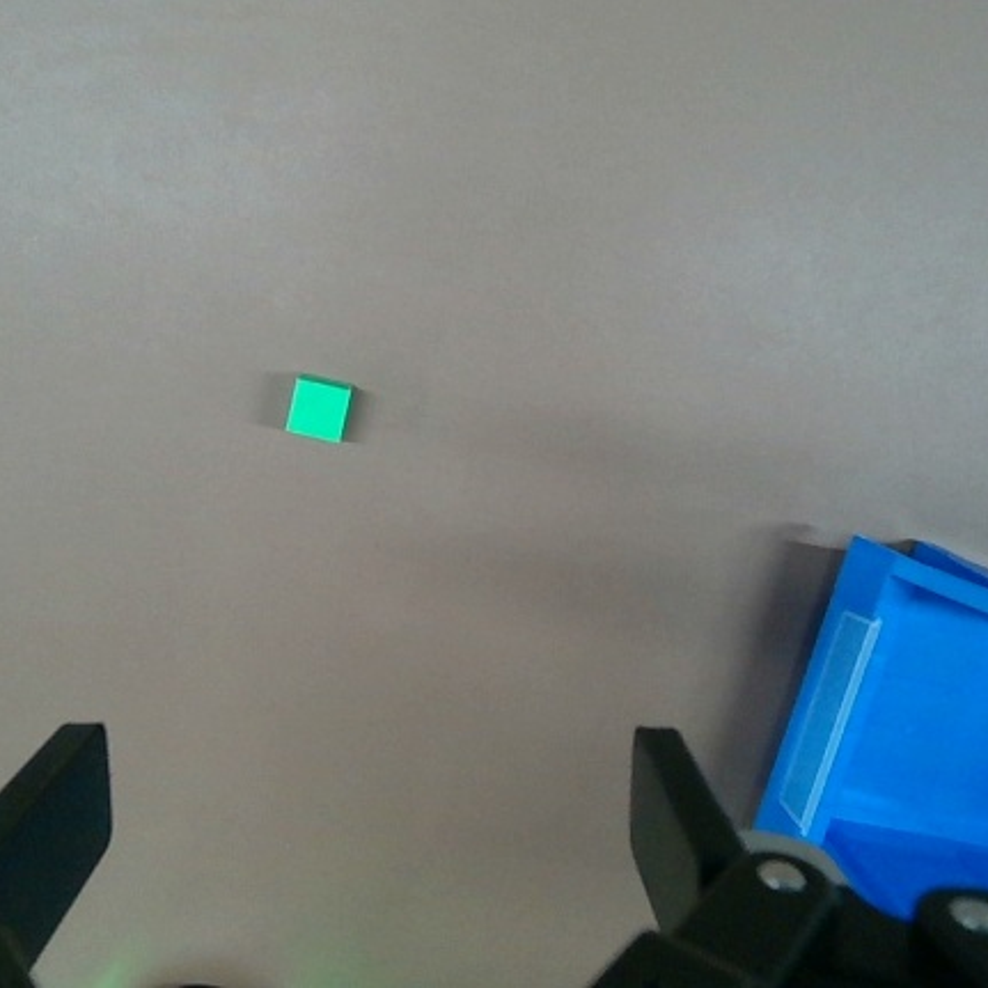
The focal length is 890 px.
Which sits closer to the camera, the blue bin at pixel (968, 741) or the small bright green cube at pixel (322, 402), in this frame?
The small bright green cube is closest.

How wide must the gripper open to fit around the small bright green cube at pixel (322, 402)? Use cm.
About 3.6 centimetres.

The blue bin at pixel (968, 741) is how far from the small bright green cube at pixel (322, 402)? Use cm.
My estimate is 53.8 centimetres.

